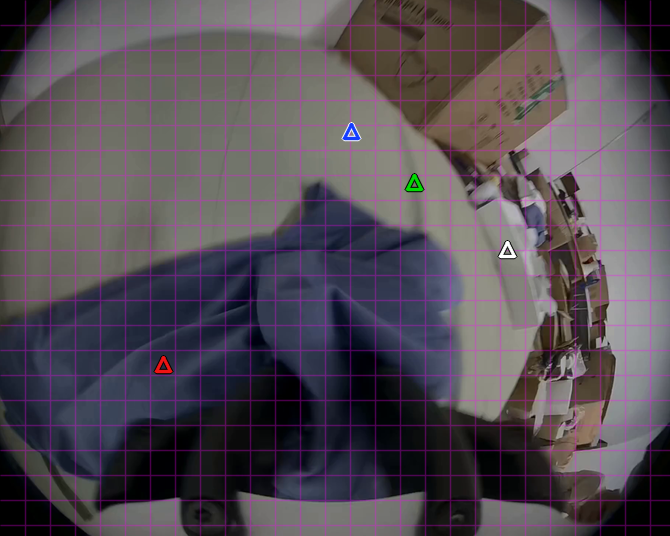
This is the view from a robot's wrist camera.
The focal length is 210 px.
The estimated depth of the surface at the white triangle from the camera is 327 mm.
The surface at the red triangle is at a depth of 94 mm.
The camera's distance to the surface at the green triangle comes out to 286 mm.
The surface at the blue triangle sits 262 mm from the camera.
